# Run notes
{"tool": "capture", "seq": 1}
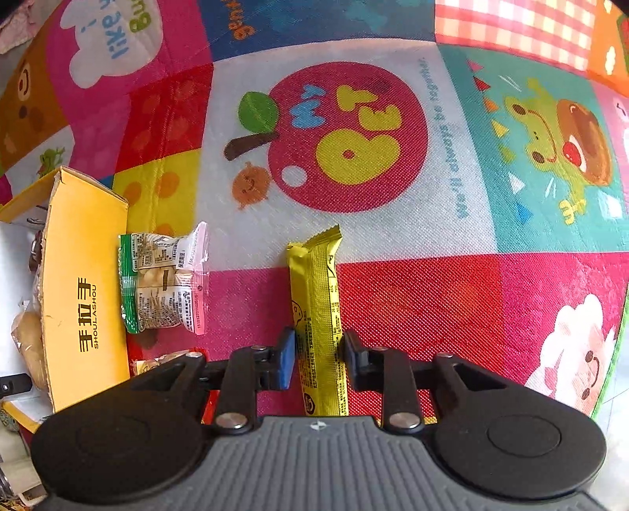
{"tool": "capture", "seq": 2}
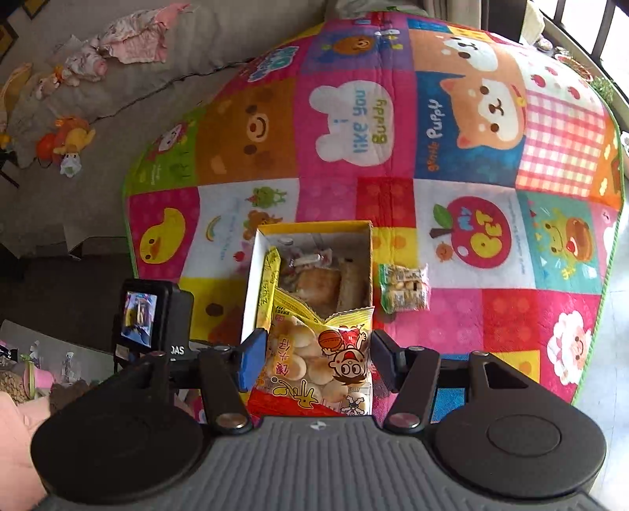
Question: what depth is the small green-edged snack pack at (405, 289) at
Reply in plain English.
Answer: Looks like 0.405 m.

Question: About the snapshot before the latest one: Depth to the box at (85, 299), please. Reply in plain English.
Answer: The camera is 0.156 m from the box at (85, 299).

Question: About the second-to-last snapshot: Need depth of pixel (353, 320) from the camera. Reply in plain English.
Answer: Close to 0.169 m.

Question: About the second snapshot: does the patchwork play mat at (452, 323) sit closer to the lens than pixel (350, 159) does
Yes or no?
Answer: yes

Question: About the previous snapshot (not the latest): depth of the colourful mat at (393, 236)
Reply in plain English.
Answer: That's 0.173 m.

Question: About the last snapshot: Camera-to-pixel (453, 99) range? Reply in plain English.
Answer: That's 0.381 m.

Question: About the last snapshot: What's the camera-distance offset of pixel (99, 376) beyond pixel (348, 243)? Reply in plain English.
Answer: I'd say 0.171 m.

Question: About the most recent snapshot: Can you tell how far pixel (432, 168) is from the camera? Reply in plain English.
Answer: It's 0.460 m away.

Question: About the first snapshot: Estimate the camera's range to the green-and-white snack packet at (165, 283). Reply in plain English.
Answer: 0.170 m, roughly.

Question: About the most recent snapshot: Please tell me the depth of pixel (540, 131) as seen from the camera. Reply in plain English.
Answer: It's 0.362 m away.

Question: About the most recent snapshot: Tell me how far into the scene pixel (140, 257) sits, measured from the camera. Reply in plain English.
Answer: It's about 0.551 m away.

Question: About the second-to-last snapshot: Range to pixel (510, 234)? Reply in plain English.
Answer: Depth: 0.163 m.

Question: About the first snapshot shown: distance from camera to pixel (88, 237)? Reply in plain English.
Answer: 0.162 m, roughly.

